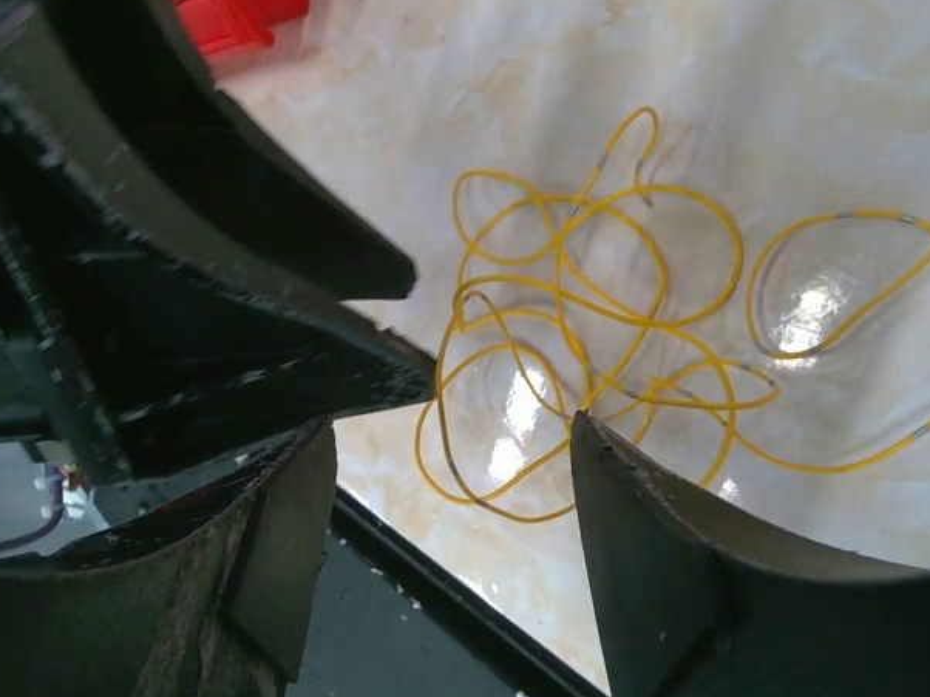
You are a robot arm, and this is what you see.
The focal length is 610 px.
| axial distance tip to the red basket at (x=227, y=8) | 18.9 centimeters. |
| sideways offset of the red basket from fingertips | Left: 9.7 centimeters. |
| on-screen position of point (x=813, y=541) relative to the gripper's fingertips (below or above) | Below. |
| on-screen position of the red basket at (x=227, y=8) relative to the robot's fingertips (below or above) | Above. |
